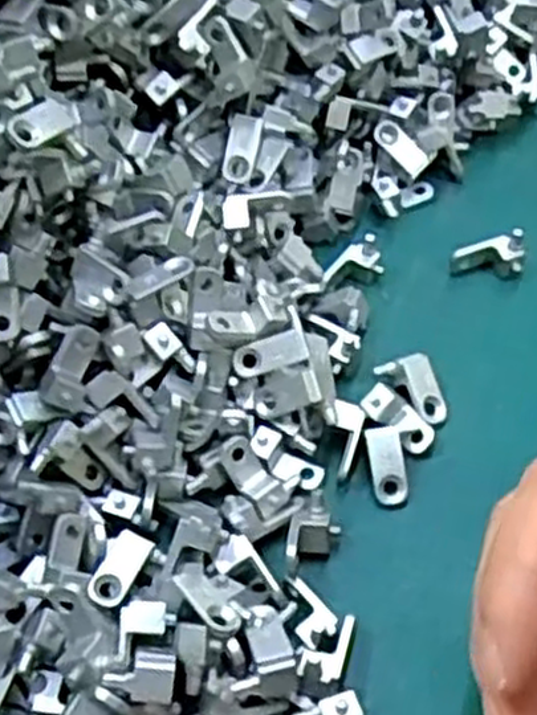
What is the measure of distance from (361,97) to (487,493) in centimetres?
15.4

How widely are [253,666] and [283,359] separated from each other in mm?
94

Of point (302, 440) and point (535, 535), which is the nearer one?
point (535, 535)

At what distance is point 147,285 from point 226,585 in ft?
0.297

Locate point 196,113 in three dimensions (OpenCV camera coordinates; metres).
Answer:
(-0.023, -0.079, 0.320)

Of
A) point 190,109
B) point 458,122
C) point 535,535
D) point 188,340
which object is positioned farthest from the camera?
point 458,122

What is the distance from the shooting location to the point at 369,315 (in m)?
0.329

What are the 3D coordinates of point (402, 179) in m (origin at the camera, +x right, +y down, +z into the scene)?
(0.049, -0.066, 0.361)

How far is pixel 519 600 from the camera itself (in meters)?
0.186

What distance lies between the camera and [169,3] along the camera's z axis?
30.3cm

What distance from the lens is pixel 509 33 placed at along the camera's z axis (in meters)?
0.376

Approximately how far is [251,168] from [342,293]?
2.00 inches

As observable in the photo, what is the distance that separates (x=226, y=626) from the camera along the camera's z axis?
24.4cm

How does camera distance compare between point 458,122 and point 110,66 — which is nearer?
point 110,66

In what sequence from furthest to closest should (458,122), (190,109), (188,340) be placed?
(458,122)
(190,109)
(188,340)

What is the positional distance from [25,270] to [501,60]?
208mm

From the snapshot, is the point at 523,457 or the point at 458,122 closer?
the point at 523,457

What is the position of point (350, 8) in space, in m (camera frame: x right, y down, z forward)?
(0.029, -0.124, 0.350)

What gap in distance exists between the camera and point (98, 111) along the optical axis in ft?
1.001

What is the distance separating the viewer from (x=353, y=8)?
13.79 inches

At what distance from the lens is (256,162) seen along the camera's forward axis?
12.92 inches

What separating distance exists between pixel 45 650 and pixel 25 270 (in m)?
0.108

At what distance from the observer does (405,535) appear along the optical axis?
284 mm
